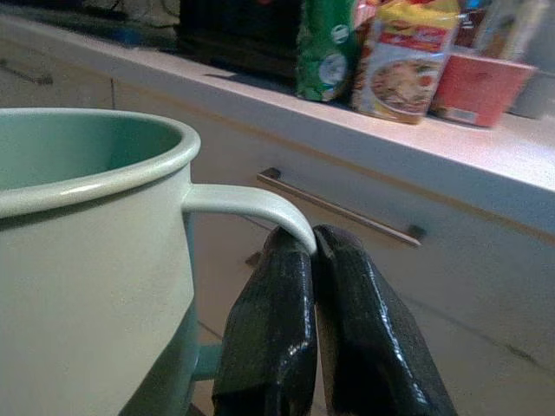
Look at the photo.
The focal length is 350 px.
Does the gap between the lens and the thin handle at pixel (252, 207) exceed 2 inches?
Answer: Yes.
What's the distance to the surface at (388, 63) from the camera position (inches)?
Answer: 15.9 inches.
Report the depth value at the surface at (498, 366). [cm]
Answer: 37.2 centimeters.
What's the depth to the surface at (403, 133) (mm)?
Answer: 387 millimeters.
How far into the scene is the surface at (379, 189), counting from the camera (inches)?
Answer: 14.9 inches.
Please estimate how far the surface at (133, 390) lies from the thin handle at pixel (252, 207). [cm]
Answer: 5.3 centimeters.
